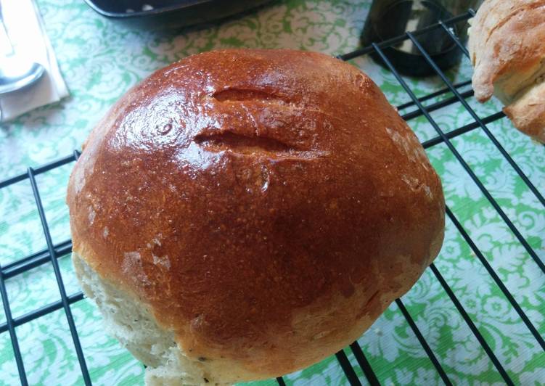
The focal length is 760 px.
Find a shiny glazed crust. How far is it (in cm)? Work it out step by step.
Location: (256, 207)
Opposite edges: (70, 183), (442, 227)
Size in the image = sqrt((442 - 70)^2 + (227 - 183)^2) = 375 px
Physical size ≈ 17.0 cm
Distance from the camera = focal length * physical size / size in the image = 760 * 17.0 / 375 = 34.5 cm
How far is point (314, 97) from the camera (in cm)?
36.6
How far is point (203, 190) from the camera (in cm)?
33.7
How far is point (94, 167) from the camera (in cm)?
36.3
